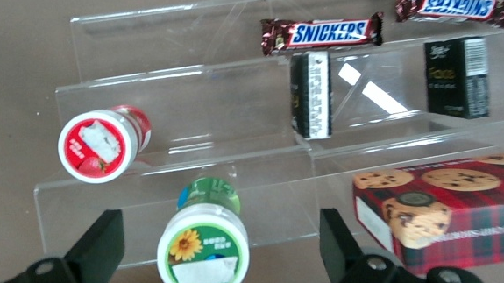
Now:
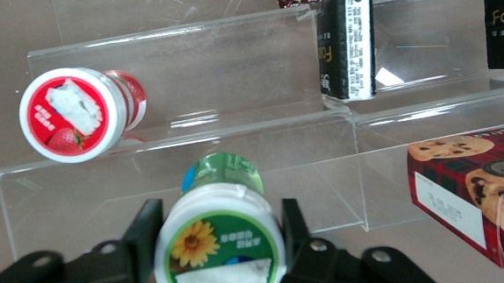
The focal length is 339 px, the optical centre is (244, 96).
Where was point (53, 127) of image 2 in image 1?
[83, 156]
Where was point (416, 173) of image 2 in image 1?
[357, 198]
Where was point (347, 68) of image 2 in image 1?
[309, 114]
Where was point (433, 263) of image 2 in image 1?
hidden
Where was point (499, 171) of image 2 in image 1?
[404, 200]
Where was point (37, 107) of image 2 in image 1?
[71, 140]
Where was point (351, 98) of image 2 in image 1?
[311, 137]
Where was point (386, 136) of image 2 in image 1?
[338, 167]
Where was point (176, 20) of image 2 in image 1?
[176, 57]
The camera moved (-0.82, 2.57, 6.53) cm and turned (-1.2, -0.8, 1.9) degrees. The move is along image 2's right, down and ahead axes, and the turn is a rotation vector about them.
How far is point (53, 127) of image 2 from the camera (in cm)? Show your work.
Same point in image 1: (83, 156)
Lens distortion: small
Corrected for the turn = (83, 156) rotated by (1.2, 0.8, -1.9) degrees = (91, 154)
Disparity in x = 91 - 53 = 38 px
Pixels from centre = 91 - 244 = -153 px
Depth = (focal length * move right - pixels from centre * move ahead) / disparity = (339 * (-0.82) - (-153) * 6.53) / 38 = (-277.98 - (-999.09)) / 38 = 721.11 / 38 = 19.0 cm
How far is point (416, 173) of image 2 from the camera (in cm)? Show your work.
Same point in image 1: (357, 198)
Lens distortion: small
Corrected for the turn = (357, 198) rotated by (1.2, 0.8, -1.9) degrees = (365, 187)
Disparity in x = 365 - 416 = -51 px
Pixels from centre = 365 - 244 = 121 px
Depth = (focal length * move right - pixels from centre * move ahead) / disparity = (339 * (-0.82) - 121 * 6.53) / (-51) = (-277.98 - 790.13) / (-51) = -1068.11 / (-51) = 20.9 cm
